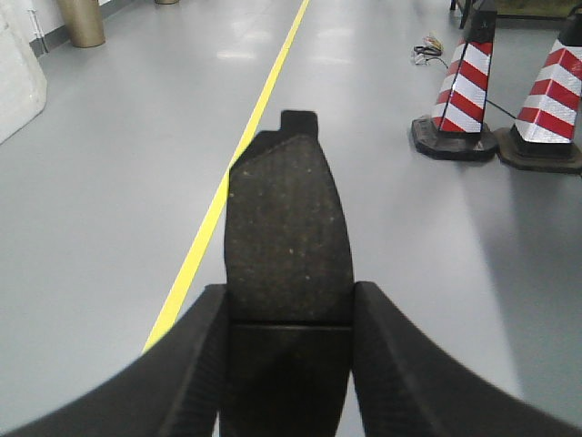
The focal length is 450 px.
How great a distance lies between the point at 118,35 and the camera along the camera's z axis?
3574 mm

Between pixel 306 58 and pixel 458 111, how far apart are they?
4.624 ft

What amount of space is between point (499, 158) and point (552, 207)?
1.184ft

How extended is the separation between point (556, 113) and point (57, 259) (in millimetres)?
2050

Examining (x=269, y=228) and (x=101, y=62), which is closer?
(x=269, y=228)

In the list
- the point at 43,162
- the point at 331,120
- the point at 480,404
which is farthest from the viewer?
the point at 331,120

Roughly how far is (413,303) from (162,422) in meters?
1.419

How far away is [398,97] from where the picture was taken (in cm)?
260.3

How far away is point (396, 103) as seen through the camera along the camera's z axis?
8.359 feet

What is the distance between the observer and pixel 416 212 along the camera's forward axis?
1750 mm

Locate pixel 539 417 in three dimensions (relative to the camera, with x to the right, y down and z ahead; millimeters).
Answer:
(34, 29, 61)

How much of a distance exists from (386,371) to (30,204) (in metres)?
2.017

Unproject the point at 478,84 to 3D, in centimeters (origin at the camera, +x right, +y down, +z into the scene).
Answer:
(81.5, -52.3, 194.7)

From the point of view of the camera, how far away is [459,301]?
4.598ft

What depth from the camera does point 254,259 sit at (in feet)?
0.599

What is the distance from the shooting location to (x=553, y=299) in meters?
1.413

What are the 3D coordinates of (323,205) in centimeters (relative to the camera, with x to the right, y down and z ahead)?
(1.3, 0.0, 18.1)

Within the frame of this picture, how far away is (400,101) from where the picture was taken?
100.75 inches

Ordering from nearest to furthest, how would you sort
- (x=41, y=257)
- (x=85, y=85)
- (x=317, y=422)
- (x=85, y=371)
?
(x=317, y=422), (x=85, y=371), (x=41, y=257), (x=85, y=85)

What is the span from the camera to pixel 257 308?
18.3 centimetres

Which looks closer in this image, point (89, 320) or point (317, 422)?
point (317, 422)

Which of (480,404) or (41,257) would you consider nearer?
(480,404)

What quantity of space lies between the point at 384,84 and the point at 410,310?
1.763m
